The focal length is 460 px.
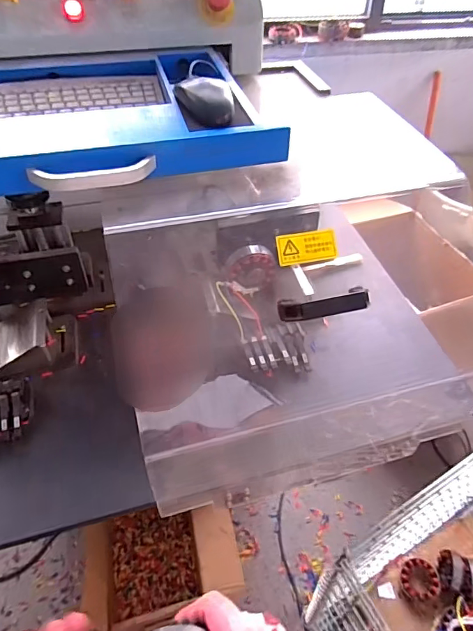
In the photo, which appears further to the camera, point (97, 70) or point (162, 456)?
point (97, 70)

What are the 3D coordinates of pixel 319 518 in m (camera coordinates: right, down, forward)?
(0.230, 0.554, 1.329)

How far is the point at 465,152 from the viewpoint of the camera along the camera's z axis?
1.825 m

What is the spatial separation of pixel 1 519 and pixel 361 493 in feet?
3.369

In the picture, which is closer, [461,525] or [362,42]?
[461,525]

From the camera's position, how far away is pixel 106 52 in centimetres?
70.6

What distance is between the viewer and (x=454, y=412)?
125.9 centimetres

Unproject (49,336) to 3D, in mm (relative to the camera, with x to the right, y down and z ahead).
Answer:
(-297, 31, 752)

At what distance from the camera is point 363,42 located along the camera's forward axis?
141.2 centimetres

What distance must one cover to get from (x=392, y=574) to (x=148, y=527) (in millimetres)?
634

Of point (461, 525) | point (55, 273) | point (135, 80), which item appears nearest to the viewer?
point (135, 80)

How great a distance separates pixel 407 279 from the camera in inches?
58.48

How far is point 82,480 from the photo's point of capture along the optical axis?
0.650 m

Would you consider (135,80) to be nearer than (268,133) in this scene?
No

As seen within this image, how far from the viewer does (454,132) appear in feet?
5.791

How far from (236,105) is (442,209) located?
1.225 meters

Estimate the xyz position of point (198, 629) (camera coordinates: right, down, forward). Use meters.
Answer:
(-0.025, 0.210, 0.335)

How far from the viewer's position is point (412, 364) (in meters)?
0.775

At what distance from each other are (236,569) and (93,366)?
2.373 feet

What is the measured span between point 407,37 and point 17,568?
76.02 inches

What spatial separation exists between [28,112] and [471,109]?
1700 mm

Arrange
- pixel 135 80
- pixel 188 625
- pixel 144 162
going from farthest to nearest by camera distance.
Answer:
pixel 135 80 → pixel 144 162 → pixel 188 625

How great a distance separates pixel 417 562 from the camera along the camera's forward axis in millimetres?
1118
